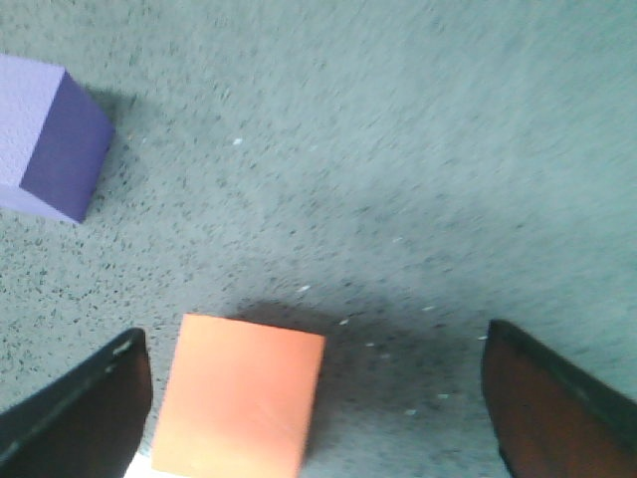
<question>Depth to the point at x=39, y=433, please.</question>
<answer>7.2 cm</answer>
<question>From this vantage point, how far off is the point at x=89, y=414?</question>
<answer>8.5 cm</answer>
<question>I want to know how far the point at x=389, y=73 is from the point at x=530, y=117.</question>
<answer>8.8 cm</answer>
